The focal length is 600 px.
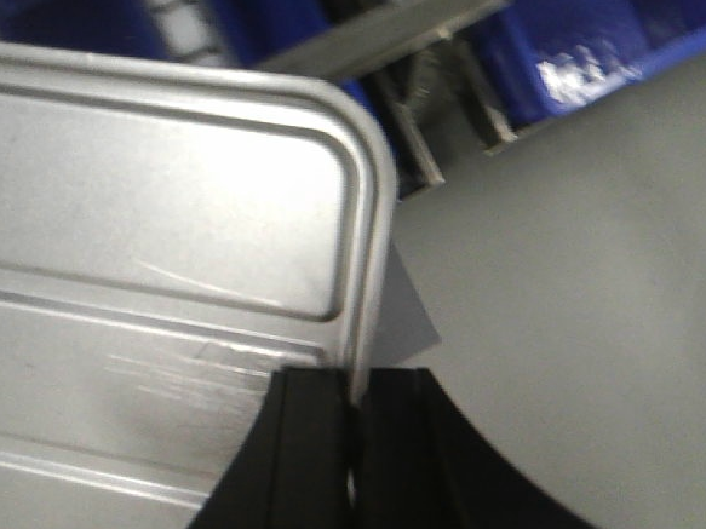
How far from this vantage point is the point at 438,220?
1.11m

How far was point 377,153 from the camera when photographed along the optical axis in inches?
4.70

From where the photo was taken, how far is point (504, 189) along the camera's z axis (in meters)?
1.05

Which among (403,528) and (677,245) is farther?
(677,245)

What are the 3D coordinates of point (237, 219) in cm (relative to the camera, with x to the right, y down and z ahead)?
(-2.4, -0.9, 12.4)

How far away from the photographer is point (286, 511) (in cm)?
7.8

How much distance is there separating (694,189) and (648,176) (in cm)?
11.0

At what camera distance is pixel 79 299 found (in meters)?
0.13

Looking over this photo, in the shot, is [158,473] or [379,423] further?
[158,473]

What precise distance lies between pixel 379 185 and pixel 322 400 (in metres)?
0.04

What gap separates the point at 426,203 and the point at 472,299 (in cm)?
22.1

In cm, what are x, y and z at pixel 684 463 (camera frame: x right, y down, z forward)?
(57.3, 34.4, 106.2)

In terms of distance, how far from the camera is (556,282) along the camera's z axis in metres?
1.02

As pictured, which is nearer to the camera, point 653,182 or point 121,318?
point 121,318

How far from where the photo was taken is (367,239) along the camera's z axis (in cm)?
12.5

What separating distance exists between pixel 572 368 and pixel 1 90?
101.7 centimetres

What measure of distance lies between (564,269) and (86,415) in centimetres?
96.3

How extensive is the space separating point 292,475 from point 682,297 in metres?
1.13

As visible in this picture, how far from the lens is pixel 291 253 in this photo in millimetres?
126

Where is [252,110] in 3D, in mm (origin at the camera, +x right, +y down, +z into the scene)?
(-20, -31, 118)

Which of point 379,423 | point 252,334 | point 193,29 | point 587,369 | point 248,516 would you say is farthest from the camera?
point 587,369

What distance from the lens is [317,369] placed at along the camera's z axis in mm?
115

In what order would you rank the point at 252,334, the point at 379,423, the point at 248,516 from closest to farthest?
the point at 248,516 < the point at 379,423 < the point at 252,334
